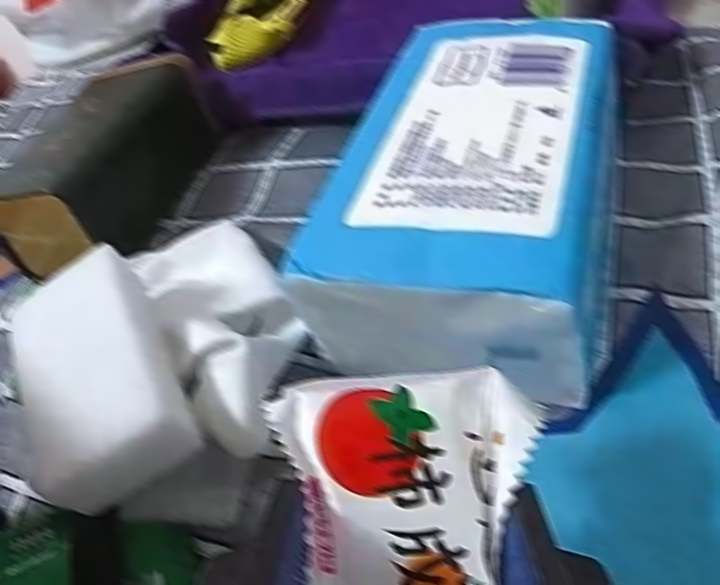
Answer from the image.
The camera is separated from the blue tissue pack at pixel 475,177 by 0.194 meters.
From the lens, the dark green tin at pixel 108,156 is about 0.291 meters away.
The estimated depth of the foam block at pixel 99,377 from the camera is 0.188 meters.
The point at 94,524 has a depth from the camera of 0.196 meters.
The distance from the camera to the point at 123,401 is 0.183 meters.
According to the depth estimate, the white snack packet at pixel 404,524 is 0.112 meters from the camera.
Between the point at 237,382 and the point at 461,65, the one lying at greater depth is the point at 461,65.
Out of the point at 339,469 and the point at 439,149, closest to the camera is the point at 339,469.
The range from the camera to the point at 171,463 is 0.186 meters.
